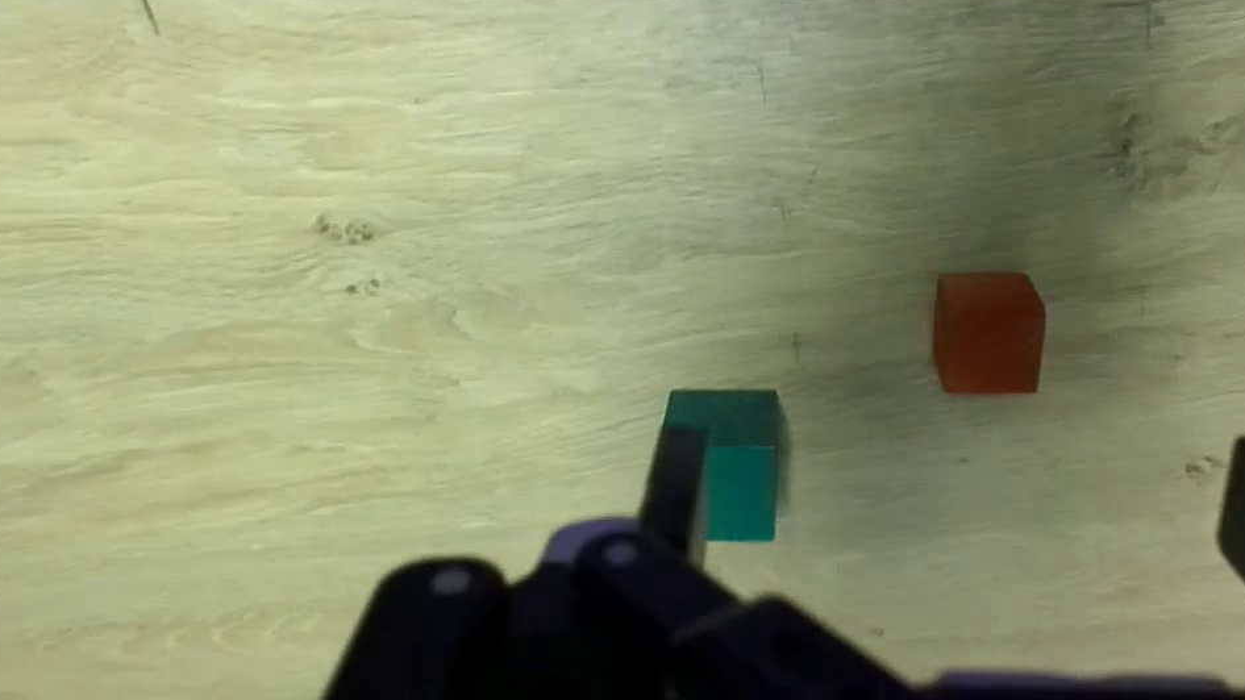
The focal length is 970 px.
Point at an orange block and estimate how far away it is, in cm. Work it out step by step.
Pixel: (989, 333)
Endpoints: (989, 273), (989, 394)
Span in pixels = 394 − 273 = 121 px
True span ≈ 5.2 cm
Distance from the camera = focal length × true span ÷ span in pixels = 970 × 5.2 ÷ 121 = 41.7 cm
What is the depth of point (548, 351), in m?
0.442
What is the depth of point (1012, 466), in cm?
46.7
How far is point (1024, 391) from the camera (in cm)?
41.3
